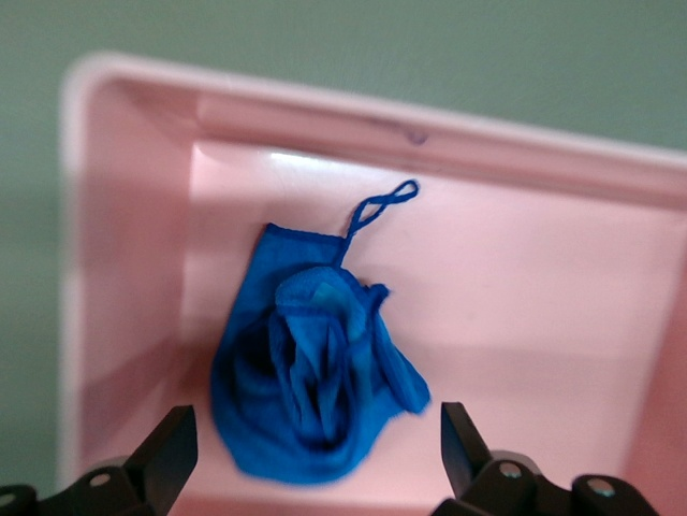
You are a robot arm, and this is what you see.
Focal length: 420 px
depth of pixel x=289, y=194 226 millimetres.
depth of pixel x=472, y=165 214 millimetres.
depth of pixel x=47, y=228 218 millimetres.
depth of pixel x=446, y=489 276 millimetres.
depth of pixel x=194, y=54 208 millimetres.
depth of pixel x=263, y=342 227 millimetres.
